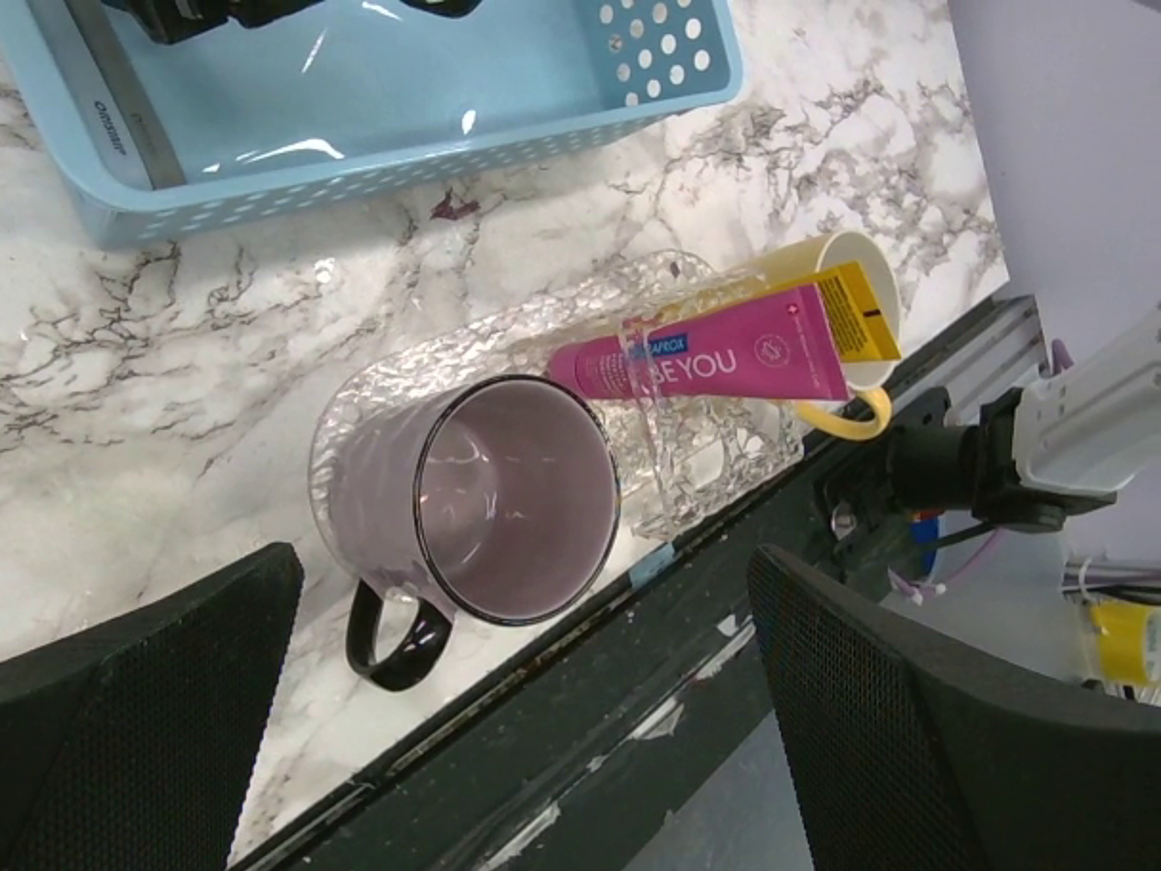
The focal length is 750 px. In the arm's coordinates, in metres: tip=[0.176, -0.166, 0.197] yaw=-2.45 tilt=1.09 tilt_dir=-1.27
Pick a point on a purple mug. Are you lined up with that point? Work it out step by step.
Purple mug: pixel (476, 495)
Going straight down, the gripper lands at: (262, 547)
Gap right in the picture ≈ 0.090 m
Gap up in the picture ≈ 0.023 m
Picture right, in the arm's axes = (cos(yaw), sin(yaw)) = (cos(-2.45), sin(-2.45)) = (-0.770, -0.638)
Picture up, in the arm's axes = (-sin(yaw), cos(yaw)) = (0.638, -0.770)
Move = gap right × picture right + gap up × picture up = 0.090 × (-0.770, -0.638) + 0.023 × (0.638, -0.770) = (-0.055, -0.075) m
New position = tip + move = (0.176, -0.166) + (-0.055, -0.075) = (0.121, -0.241) m
Length of the move = √((-0.055)² + (-0.075)²) = 0.093 m
Lined up (within 0.02 m)? 0.093 ≥ 0.02, so no
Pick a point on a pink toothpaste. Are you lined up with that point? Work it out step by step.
Pink toothpaste: pixel (760, 348)
Going straight down, the gripper lands at: (262, 547)
Gap right in the picture ≈ 0.144 m
Gap up in the picture ≈ 0.075 m
Picture right, in the arm's axes = (cos(yaw), sin(yaw)) = (cos(-2.45), sin(-2.45)) = (-0.770, -0.638)
Picture up, in the arm's axes = (-sin(yaw), cos(yaw)) = (0.638, -0.770)
Move = gap right × picture right + gap up × picture up = 0.144 × (-0.770, -0.638) + 0.075 × (0.638, -0.770) = (-0.063, -0.150) m
New position = tip + move = (0.176, -0.166) + (-0.063, -0.150) = (0.113, -0.316) m
Length of the move = √((-0.063)² + (-0.150)²) = 0.163 m
Lined up (within 0.02 m)? 0.163 ≥ 0.02, so no
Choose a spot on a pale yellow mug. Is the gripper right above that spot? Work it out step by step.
Pale yellow mug: pixel (848, 239)
Going straight down, the gripper lands at: (262, 547)
Gap right in the picture ≈ 0.251 m
Gap up in the picture ≈ 0.152 m
Picture right, in the arm's axes = (cos(yaw), sin(yaw)) = (cos(-2.45), sin(-2.45)) = (-0.770, -0.638)
Picture up, in the arm's axes = (-sin(yaw), cos(yaw)) = (0.638, -0.770)
Move = gap right × picture right + gap up × picture up = 0.251 × (-0.770, -0.638) + 0.152 × (0.638, -0.770) = (-0.096, -0.277) m
New position = tip + move = (0.176, -0.166) + (-0.096, -0.277) = (0.080, -0.443) m
Length of the move = √((-0.096)² + (-0.277)²) = 0.293 m
Lined up (within 0.02 m)? 0.293 ≥ 0.02, so no
